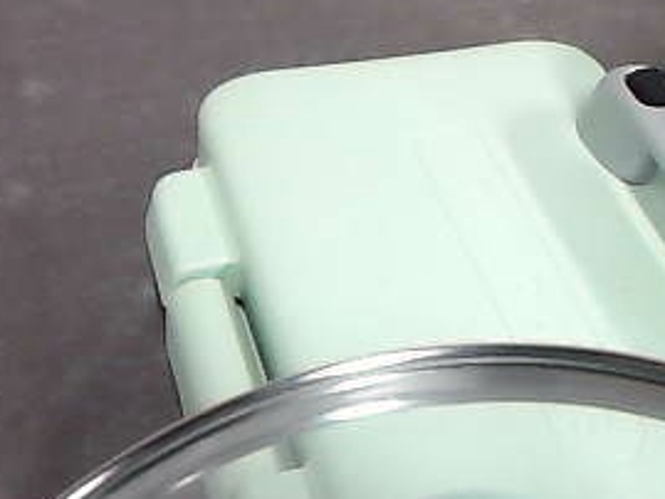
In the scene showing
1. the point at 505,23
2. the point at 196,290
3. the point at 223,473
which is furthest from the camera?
the point at 505,23

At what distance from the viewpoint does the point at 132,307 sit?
46.4 centimetres

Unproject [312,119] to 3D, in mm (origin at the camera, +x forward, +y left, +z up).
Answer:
(418, 7, 48)

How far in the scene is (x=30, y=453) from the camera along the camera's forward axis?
41.4 centimetres

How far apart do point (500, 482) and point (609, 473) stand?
1.8 centimetres

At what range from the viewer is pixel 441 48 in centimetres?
59.7

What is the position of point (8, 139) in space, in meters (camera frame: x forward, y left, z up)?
(0.531, 0.143, 0.049)

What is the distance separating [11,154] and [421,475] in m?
0.384

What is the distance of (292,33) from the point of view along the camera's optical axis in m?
0.600

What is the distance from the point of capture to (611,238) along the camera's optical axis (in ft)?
1.247

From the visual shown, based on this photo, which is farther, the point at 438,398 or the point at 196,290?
the point at 196,290

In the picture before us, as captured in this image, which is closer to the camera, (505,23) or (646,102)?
(646,102)

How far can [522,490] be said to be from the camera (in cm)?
18.2

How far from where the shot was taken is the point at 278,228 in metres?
0.377

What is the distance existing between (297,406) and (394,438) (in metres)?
0.017

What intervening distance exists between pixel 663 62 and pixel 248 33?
0.222 m

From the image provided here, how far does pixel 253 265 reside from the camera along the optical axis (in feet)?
1.216

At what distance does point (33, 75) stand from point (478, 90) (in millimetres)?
236

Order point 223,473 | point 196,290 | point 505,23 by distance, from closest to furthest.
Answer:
point 223,473 → point 196,290 → point 505,23

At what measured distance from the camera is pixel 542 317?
1.160ft

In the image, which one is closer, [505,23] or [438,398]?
[438,398]

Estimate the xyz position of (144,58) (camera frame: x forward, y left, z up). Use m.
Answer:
(0.579, 0.092, 0.095)

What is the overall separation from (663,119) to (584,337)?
0.082 meters
